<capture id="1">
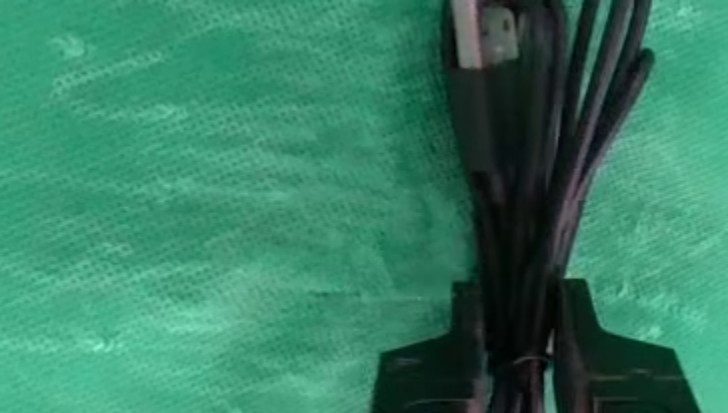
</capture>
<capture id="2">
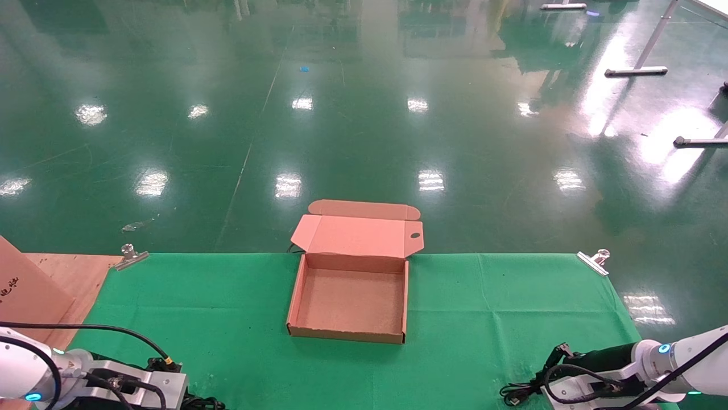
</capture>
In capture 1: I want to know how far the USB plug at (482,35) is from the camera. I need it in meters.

0.152

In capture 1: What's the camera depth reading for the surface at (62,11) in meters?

0.146

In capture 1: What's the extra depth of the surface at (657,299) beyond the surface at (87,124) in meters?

0.025

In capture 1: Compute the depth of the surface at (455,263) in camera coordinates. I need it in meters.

0.166

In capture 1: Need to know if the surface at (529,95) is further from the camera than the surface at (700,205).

no

